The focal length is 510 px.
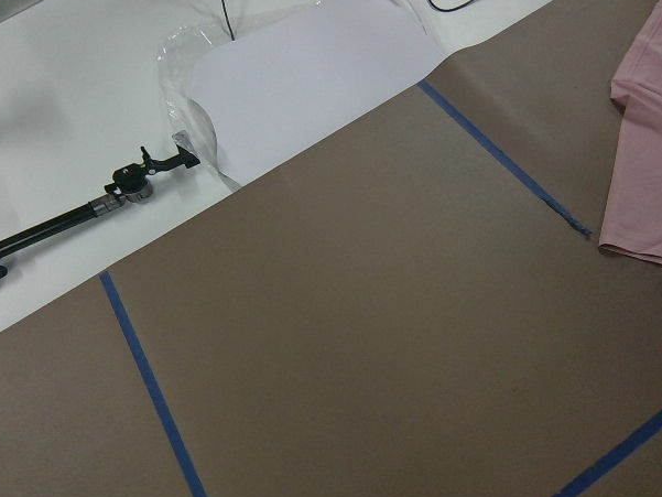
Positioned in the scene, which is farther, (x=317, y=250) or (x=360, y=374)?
(x=317, y=250)

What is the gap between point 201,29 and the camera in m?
0.831

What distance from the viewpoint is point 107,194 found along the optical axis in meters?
0.676

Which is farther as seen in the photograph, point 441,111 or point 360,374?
point 441,111

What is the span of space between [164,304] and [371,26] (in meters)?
0.519

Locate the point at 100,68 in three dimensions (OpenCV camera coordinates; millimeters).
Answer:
(-369, -288, 824)

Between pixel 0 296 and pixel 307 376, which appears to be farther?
pixel 0 296

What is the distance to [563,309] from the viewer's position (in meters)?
0.444

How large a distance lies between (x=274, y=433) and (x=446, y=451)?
0.142 m

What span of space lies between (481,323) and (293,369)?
17.1 centimetres

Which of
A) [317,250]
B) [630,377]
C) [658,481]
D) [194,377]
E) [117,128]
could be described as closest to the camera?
[658,481]

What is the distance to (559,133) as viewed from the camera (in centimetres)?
52.5

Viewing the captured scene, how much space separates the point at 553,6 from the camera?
0.608m

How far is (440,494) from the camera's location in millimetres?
394

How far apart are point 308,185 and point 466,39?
15.26 inches

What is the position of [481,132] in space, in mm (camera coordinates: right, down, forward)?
(159, -122, 540)

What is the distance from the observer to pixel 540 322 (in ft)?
1.448

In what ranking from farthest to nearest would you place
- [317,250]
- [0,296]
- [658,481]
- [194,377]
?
[0,296] > [317,250] > [194,377] > [658,481]

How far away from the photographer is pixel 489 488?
39.0 cm

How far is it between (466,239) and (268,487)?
0.919 ft

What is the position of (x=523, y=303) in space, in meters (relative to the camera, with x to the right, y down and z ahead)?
(0.170, 0.049, 0.451)

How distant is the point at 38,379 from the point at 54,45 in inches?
24.96

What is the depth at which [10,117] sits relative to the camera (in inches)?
31.71
